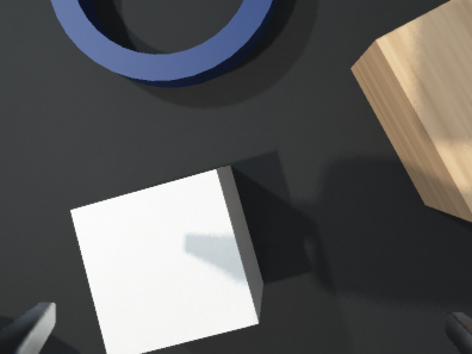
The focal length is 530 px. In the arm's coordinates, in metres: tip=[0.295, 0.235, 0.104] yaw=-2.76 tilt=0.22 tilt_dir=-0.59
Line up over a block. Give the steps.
Block: at (171, 262)
Going straight down, the gripper lands at: (264, 240)
Gap right in the picture: about -0.030 m
Gap up in the picture: about 0.000 m
Picture right, in the arm's axes = (cos(yaw), sin(yaw)) = (cos(-2.76), sin(-2.76)) = (-0.928, -0.372)
Picture up, in the arm's axes = (-sin(yaw), cos(yaw)) = (0.372, -0.928)
Move = gap right * picture right + gap up * picture up = -0.030 * (-0.928, -0.372) + 0.000 * (0.372, -0.928) = (0.028, 0.011) m
Target = tip + move = (0.295, 0.235) + (0.028, 0.011) = (0.323, 0.246) m
Distance to move = sqrt(0.028^2 + 0.011^2) = 0.030 m
Lined up before moving (within 0.02 m)? 0.030 >= 0.02, so no
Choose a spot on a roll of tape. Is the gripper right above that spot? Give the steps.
Roll of tape: at (166, 70)
Going straight down, the gripper lands at: (264, 240)
Gap right in the picture: about -0.041 m
Gap up in the picture: about 0.070 m
Picture right, in the arm's axes = (cos(yaw), sin(yaw)) = (cos(-2.76), sin(-2.76)) = (-0.928, -0.372)
Picture up, in the arm's axes = (-sin(yaw), cos(yaw)) = (0.372, -0.928)
Move = gap right * picture right + gap up * picture up = -0.041 * (-0.928, -0.372) + 0.070 * (0.372, -0.928) = (0.064, -0.050) m
Target = tip + move = (0.295, 0.235) + (0.064, -0.050) = (0.359, 0.185) m
Distance to move = sqrt(0.064^2 + (-0.050)^2) = 0.081 m
Lined up (within 0.02 m)? 0.081 >= 0.02, so no
